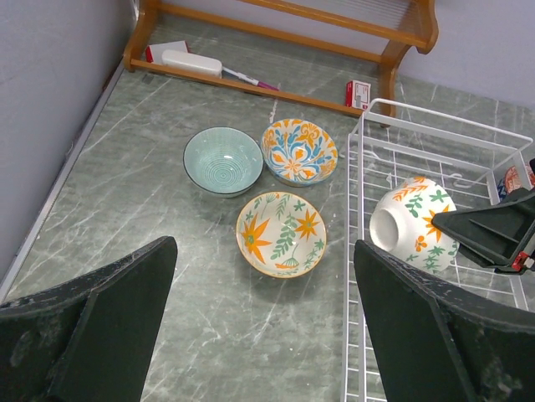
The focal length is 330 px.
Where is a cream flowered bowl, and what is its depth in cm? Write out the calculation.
Location: (281, 234)
Edges: (236, 234), (325, 234)
Span in the image = 325 − 236 = 89 px
Actual span ≈ 11.8 cm
Depth = focal length × actual span ÷ span in the image = 330 × 11.8 ÷ 89 = 43.8 cm
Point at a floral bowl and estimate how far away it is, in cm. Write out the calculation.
Location: (299, 152)
Edges: (288, 119), (310, 184)
Span in the image = √((310 − 288)² + (184 − 119)²) = 69 px
Actual span ≈ 11.0 cm
Depth = focal length × actual span ÷ span in the image = 330 × 11.0 ÷ 69 = 52.6 cm
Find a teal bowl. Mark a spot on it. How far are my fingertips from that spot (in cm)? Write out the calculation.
Where the fingertips would meet: pixel (269, 244), depth ≈ 14.9 cm
Teal bowl: pixel (223, 161), depth ≈ 48.9 cm
Forward = object depth − fingertip depth = 48.9 − 14.9 = 34.0 cm
Right of the fingertips ≈ -6.5 cm
Down from the fingertips ≈ -8.1 cm
Straight-line distance = √(forward² + right² + down²) = √(34.0² + (-6.5)² + (-8.1)²) = 35.6 cm
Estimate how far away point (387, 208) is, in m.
0.385
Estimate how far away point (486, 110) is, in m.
0.709
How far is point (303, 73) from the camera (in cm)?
65.5
